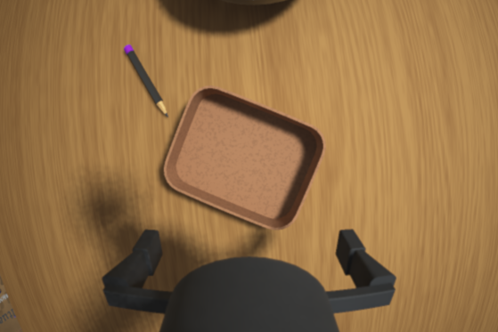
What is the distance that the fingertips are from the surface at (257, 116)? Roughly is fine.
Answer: 12 cm
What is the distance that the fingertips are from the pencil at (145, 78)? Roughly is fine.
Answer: 18 cm
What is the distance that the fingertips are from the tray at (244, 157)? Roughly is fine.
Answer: 10 cm
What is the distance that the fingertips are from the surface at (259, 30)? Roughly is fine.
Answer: 19 cm
